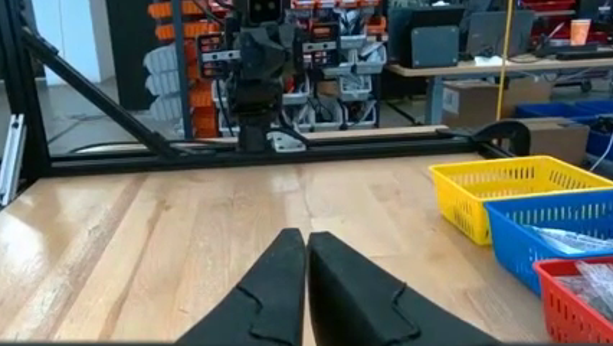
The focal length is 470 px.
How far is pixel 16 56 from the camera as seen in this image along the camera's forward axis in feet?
2.082

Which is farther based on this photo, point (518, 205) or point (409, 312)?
point (518, 205)

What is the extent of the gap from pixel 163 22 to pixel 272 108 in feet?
5.779

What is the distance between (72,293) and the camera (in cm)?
41.9

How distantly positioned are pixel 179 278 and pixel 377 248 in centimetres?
20.2

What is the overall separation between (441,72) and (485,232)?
1503mm

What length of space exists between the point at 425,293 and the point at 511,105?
2.480 meters

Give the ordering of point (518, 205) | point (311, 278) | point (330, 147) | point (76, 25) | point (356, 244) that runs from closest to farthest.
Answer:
point (311, 278)
point (518, 205)
point (356, 244)
point (330, 147)
point (76, 25)

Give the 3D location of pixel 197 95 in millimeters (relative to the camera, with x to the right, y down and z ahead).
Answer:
(-507, -357, 2142)

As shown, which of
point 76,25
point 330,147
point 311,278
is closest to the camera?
point 311,278

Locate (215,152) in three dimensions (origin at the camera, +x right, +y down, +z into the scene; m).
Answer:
(-0.146, -0.033, 0.738)

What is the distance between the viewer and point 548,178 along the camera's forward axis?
58.2 cm

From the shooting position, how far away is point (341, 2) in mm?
2111

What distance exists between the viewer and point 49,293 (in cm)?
41.8

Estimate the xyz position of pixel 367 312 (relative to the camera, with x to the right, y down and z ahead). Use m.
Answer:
(0.009, 0.020, 0.069)

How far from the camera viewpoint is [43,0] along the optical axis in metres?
3.662

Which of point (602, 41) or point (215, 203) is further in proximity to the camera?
point (602, 41)

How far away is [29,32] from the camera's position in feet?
2.098

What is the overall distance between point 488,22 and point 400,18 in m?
0.391

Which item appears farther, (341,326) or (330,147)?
(330,147)

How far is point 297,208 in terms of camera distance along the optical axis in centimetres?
58.8

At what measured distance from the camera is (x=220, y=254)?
48.4 cm
